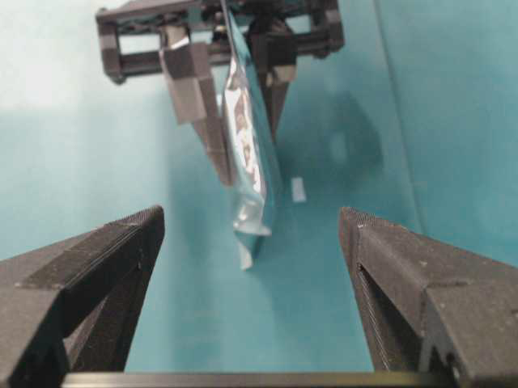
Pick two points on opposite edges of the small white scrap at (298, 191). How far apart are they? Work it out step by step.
True span ≈ 1.9 cm
Edges: (297, 177), (299, 202)
Apparent span = √((299 − 297)² + (202 − 177)²) = 25 px
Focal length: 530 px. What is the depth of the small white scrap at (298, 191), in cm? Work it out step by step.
Depth = focal length × true span / apparent span = 530 × 1.9 / 25 = 40.3 cm
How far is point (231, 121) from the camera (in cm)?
27.5
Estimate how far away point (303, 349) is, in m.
0.363
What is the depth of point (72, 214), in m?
0.385
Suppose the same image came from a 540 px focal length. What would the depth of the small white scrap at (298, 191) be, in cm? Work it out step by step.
Depth = focal length × true span / apparent span = 540 × 1.9 / 25 = 41.0 cm
